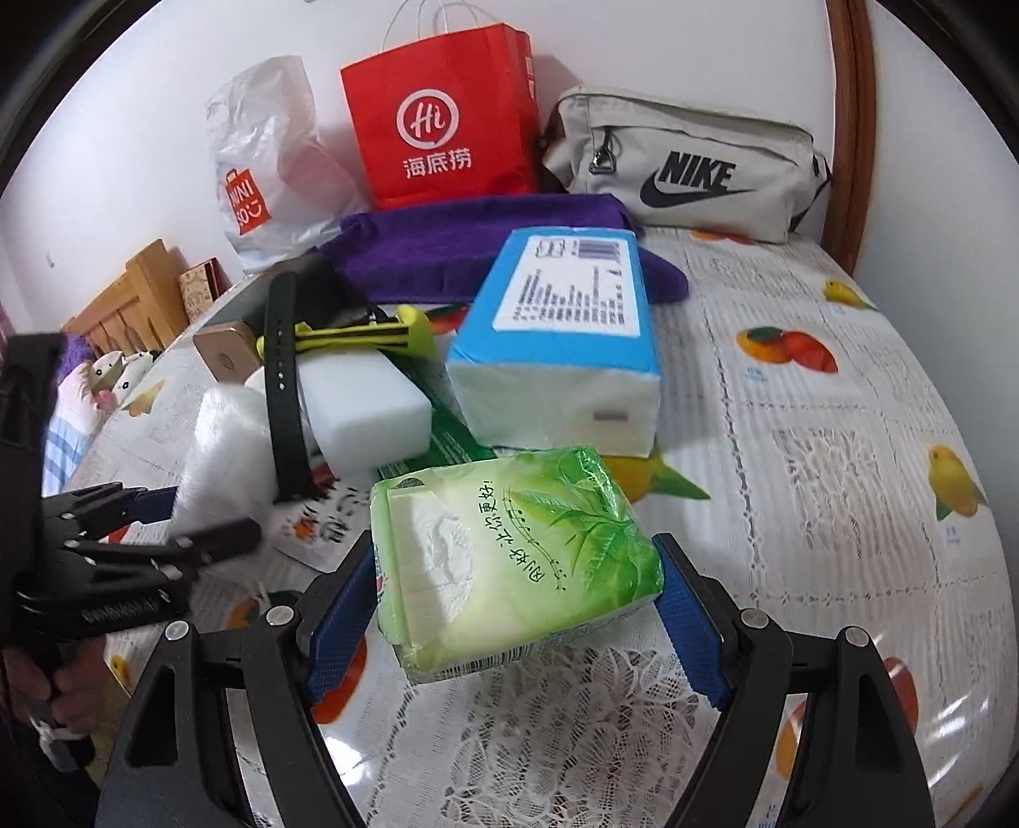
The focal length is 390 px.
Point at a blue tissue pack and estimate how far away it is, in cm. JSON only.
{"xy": [549, 364], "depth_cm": 15.0}
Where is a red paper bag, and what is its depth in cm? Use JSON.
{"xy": [444, 113], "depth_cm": 35.5}
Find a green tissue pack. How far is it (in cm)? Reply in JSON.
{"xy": [500, 558], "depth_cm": 9.5}
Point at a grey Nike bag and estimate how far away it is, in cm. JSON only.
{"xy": [681, 165], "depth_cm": 33.9}
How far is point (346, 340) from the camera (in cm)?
19.9
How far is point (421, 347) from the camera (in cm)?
21.8
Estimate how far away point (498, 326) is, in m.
0.168
